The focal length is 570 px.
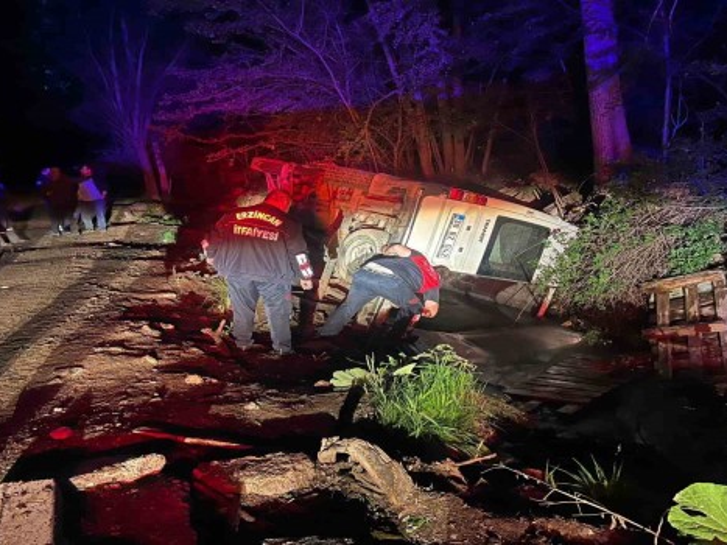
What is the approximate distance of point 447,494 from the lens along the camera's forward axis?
3309 millimetres

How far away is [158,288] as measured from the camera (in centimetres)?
739

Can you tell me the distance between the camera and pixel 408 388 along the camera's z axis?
4.22m

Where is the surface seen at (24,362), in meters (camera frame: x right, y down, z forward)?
(-3.13, 0.83, 5.05)

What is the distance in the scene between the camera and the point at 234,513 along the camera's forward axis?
3.11 metres

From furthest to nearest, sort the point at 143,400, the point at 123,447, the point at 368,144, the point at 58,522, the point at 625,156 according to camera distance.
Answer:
the point at 368,144 > the point at 625,156 > the point at 143,400 > the point at 123,447 > the point at 58,522

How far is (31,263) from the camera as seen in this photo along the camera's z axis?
8710 mm

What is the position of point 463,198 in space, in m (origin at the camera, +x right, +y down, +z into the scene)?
(1.24, -0.93, 7.33)

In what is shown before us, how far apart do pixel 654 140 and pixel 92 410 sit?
1166cm

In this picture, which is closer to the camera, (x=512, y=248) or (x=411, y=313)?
(x=411, y=313)

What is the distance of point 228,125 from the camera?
1307 centimetres

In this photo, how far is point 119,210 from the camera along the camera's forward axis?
42.6 ft

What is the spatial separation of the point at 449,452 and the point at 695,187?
527 centimetres

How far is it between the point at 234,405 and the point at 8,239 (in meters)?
8.00

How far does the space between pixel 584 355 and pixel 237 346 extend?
4051 mm

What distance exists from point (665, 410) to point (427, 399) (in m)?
2.58

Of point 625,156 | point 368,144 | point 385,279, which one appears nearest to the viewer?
point 385,279

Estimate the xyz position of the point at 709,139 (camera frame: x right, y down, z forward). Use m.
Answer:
(4.65, -1.80, 8.19)

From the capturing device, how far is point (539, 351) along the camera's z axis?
698 centimetres

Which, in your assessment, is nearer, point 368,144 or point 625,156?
point 625,156

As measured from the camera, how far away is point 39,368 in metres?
4.90

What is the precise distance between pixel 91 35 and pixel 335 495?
65.6 ft

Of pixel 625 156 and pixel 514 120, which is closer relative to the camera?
pixel 625 156
